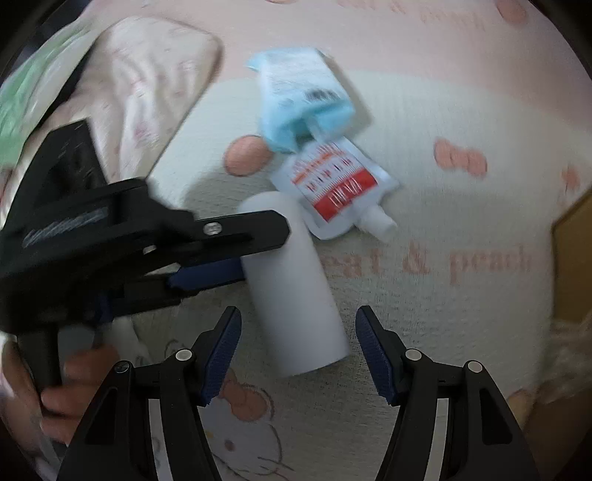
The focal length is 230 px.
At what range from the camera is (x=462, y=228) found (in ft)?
0.435

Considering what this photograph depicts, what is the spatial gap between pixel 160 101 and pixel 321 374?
1.153 feet

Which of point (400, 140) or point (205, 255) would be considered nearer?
point (205, 255)

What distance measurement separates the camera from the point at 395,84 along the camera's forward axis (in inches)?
7.17

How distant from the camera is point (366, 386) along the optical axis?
0.125m

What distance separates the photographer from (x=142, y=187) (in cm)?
9.1

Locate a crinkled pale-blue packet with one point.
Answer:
(302, 100)

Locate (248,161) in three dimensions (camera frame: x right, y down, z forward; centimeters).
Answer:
(-4.1, -7.6, 18.8)

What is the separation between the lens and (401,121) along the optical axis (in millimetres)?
166

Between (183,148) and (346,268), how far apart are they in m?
0.219

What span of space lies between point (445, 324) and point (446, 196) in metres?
0.093

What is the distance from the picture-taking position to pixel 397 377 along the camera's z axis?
6.8 cm

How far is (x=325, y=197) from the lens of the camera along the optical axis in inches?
6.00

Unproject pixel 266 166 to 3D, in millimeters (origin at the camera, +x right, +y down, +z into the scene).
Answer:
(-24, -68, 181)

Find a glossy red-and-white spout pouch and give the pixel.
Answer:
(339, 192)

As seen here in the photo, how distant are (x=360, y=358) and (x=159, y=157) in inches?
11.76

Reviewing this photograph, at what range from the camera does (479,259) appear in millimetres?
124

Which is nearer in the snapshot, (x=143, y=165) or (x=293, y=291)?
(x=293, y=291)
